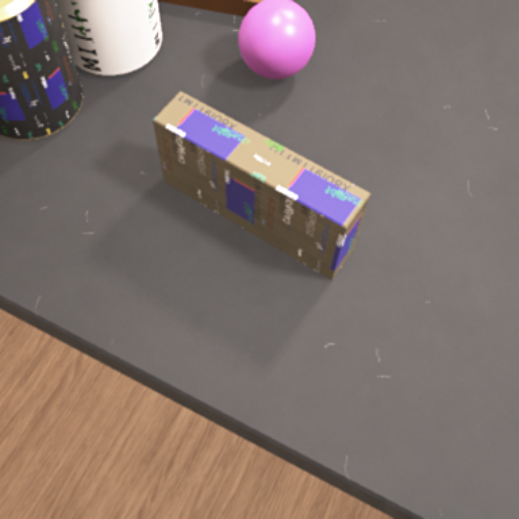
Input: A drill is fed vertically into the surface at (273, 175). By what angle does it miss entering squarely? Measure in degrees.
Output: 0 deg
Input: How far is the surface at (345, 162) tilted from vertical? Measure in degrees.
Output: 90 deg
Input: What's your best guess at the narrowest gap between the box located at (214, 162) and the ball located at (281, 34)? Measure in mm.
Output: 76 millimeters
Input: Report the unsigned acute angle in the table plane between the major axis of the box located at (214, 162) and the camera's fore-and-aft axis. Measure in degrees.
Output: 59 deg
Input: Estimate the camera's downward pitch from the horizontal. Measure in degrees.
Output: 62 deg
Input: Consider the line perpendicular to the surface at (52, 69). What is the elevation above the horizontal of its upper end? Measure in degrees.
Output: 0 deg
